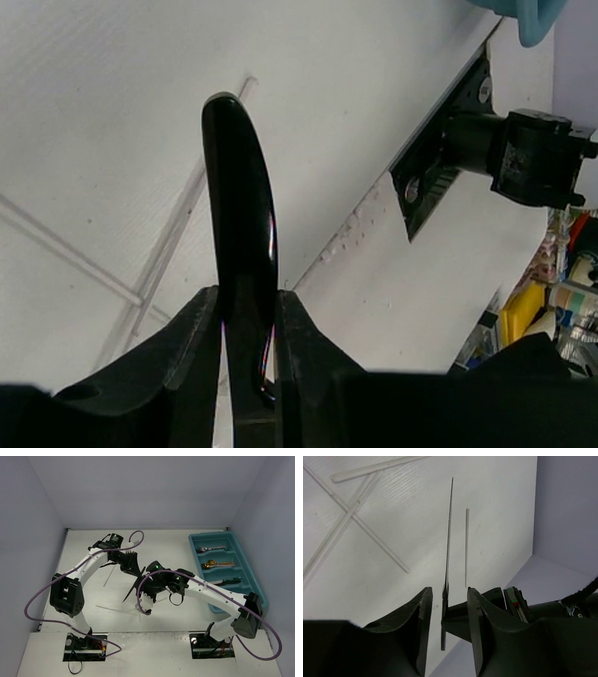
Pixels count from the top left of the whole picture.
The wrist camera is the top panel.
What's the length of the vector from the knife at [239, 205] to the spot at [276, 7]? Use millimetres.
About 238 mm, straight-line.
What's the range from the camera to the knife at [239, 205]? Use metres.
Depth: 0.129 m.
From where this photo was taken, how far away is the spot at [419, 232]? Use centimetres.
Its depth is about 59.1 cm.
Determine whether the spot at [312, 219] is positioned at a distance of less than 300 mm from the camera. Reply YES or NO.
NO
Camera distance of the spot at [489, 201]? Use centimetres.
Approximately 73.6 cm.
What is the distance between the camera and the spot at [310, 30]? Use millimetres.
354 mm or so.
